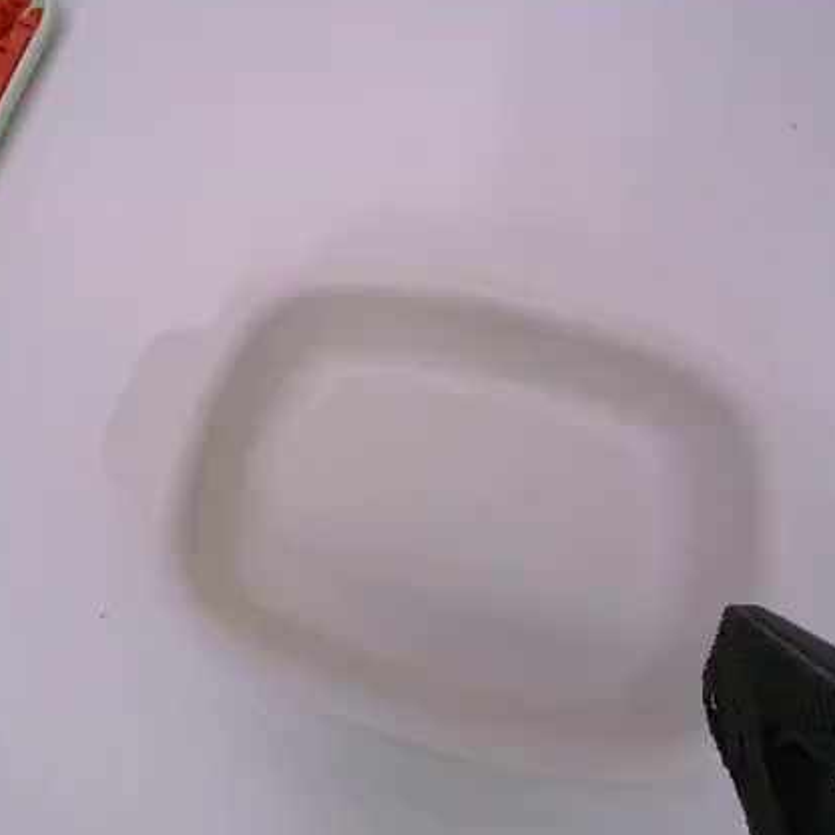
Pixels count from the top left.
Operator: lateral delta fingertips to the dish at (464, 522)
Reply in plain English.
Robot: Best guess: 4.5 cm to the right.
Operator: The dish at (464, 522) — how far ahead of the fingertips along the approach axis? Reply in plain English.
Robot: Approximately 16.0 cm.
